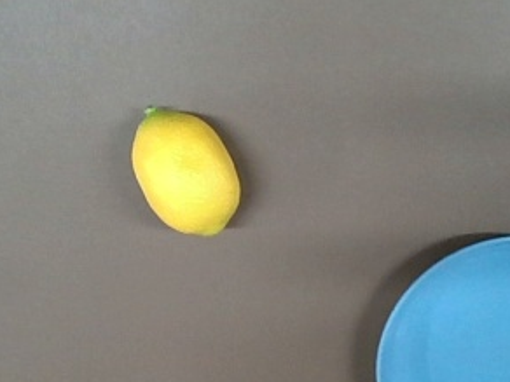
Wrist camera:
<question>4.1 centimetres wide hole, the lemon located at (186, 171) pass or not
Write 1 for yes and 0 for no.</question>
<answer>0</answer>
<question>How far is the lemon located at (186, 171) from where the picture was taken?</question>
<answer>42.7 centimetres</answer>
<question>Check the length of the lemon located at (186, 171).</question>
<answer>9.4 centimetres</answer>
